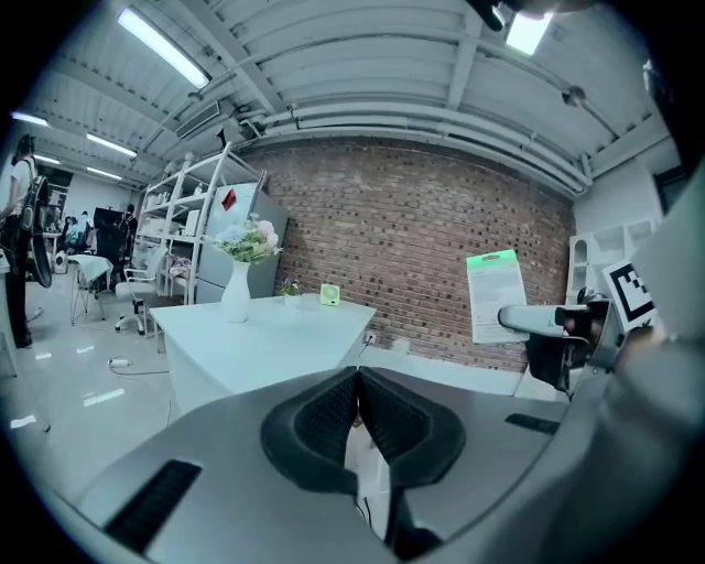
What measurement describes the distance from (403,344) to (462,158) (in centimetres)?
209.8

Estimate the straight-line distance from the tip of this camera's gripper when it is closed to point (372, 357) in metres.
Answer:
1.651

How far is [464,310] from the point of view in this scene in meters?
1.427

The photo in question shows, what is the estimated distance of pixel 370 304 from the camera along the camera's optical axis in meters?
1.607

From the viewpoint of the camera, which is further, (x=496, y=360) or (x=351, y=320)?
(x=496, y=360)

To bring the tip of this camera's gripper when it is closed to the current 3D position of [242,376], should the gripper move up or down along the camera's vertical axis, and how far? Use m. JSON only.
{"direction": "down", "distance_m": 0.136}

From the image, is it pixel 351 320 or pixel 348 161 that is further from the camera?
pixel 348 161

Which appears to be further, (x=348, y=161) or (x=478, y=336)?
(x=348, y=161)

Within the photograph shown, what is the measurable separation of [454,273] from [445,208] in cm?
64.7

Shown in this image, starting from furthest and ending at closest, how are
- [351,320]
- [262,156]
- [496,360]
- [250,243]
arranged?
[262,156], [496,360], [351,320], [250,243]

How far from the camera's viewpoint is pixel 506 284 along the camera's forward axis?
0.604ft

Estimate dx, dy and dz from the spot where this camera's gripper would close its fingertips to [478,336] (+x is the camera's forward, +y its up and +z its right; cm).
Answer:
(8.4, -2.0, 16.3)

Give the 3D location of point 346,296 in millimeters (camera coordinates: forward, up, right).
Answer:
(1655, -136, -85)

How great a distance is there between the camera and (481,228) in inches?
54.07

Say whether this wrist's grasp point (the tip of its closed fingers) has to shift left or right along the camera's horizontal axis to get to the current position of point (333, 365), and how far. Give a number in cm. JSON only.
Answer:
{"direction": "left", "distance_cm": 6.8}

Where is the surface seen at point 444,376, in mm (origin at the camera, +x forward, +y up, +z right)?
(1464, -957, 921)

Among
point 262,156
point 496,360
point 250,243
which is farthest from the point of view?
point 262,156

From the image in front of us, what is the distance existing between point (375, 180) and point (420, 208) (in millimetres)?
560

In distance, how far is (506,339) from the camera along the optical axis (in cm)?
16.6

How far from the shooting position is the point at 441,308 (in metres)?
1.474

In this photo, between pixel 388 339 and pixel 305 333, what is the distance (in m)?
1.161

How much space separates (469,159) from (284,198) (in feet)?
7.138

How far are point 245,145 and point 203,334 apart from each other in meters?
2.923

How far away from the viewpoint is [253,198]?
1.162 meters

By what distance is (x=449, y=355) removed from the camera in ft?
4.776

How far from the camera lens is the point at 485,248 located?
137.4 centimetres

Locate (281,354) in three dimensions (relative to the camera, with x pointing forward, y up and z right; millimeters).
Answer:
(408, -191, -198)
